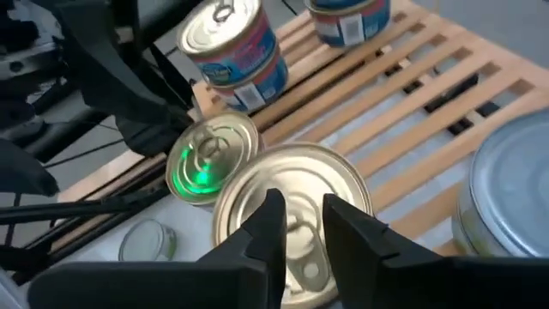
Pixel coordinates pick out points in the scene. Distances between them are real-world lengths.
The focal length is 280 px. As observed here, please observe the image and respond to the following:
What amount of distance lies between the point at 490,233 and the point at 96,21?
218 millimetres

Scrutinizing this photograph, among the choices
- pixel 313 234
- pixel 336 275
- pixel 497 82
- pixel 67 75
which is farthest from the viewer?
pixel 497 82

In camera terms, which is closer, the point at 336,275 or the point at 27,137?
the point at 336,275

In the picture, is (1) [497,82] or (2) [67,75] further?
(1) [497,82]

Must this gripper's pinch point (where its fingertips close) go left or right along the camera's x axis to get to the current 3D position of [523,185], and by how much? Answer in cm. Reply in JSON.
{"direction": "right", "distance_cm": 9.1}

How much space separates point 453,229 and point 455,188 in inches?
1.14

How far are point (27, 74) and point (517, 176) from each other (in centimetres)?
24.7

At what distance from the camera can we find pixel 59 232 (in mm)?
550

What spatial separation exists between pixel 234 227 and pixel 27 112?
0.147m

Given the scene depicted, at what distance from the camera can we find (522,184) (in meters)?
0.114

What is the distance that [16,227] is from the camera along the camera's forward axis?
55.5 centimetres

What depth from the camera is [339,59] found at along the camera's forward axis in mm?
290

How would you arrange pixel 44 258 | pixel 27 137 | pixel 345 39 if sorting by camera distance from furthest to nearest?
pixel 27 137
pixel 44 258
pixel 345 39

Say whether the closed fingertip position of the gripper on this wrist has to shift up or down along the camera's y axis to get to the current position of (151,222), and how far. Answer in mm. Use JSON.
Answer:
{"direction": "down", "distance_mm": 92}

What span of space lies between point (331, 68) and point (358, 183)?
18.6cm

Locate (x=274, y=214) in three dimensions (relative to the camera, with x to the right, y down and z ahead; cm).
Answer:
(-0.1, 1.8, 8.4)

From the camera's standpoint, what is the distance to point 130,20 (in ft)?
0.630

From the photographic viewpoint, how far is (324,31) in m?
0.282

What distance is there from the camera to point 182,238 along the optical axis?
454mm

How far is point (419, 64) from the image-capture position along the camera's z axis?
0.804 ft

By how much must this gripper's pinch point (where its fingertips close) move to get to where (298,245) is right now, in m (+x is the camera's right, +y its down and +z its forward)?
(-0.002, 0.022, 0.017)

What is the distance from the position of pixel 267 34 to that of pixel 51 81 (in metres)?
0.163

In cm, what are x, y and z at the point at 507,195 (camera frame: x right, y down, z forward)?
(9.5, 1.7, 11.4)

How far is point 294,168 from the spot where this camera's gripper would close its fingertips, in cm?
4.0

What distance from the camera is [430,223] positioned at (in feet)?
0.591

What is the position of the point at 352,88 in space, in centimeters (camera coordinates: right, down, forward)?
(6.9, -6.2, 26.0)

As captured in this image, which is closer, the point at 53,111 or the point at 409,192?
the point at 409,192
